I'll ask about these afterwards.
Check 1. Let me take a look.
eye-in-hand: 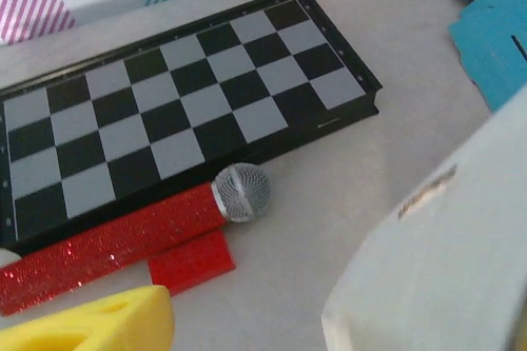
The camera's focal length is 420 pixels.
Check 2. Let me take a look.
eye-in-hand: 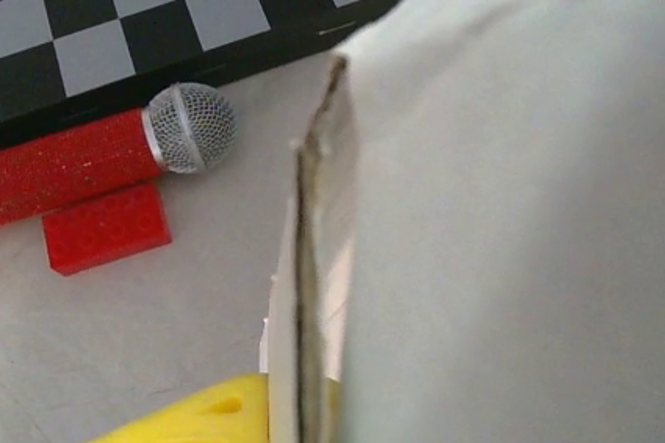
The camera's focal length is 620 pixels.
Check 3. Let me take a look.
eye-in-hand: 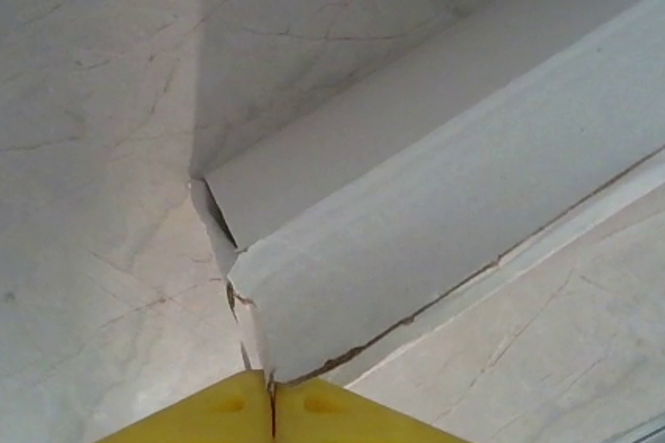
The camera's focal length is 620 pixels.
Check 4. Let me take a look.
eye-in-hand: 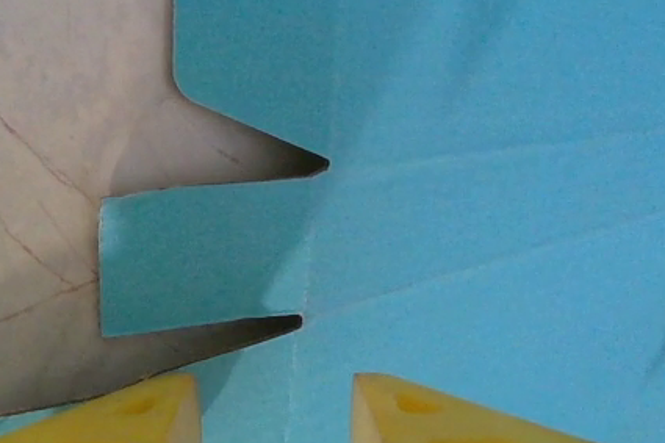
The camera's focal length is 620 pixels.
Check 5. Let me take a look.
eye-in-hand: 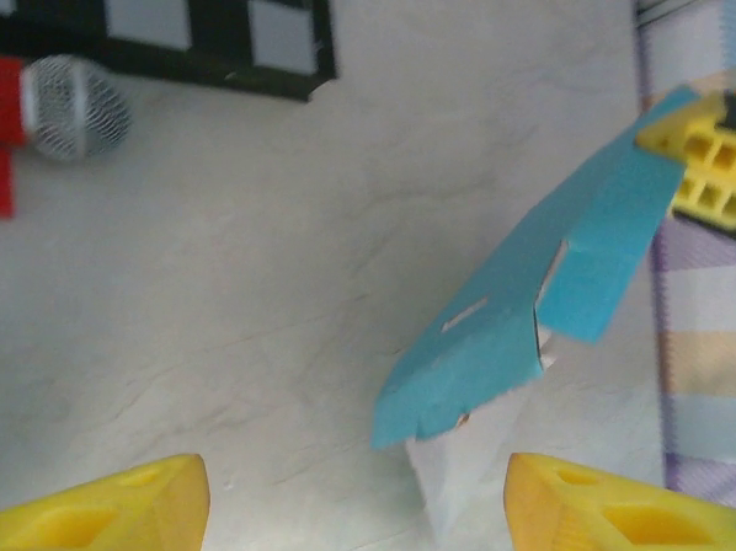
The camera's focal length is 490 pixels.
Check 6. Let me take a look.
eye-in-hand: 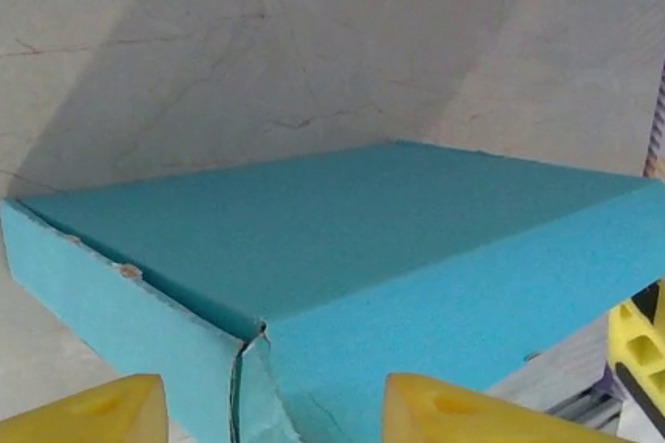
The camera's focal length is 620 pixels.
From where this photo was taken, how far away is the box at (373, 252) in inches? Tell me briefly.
It's roughly 5.8 in from the lens.
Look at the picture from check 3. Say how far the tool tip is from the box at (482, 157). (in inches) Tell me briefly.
roughly 2.1 in
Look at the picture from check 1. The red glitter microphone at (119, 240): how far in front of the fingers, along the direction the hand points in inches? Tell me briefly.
It's 7.7 in.
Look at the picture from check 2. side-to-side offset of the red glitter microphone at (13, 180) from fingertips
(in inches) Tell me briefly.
Should be 5.3 in left.
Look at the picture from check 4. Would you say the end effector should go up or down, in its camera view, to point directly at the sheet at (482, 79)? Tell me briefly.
Go up to aim at the sheet at (482, 79).
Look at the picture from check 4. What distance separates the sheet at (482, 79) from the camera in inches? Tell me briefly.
Looks like 5.3 in.
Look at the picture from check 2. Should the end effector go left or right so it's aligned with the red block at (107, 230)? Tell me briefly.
Looks like left.
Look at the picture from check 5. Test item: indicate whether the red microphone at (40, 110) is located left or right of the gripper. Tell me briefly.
Left, I think.
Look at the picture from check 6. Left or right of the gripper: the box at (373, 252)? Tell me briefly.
Easy: right.
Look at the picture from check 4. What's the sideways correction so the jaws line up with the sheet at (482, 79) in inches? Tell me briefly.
For the sheet at (482, 79): 1.8 in right.
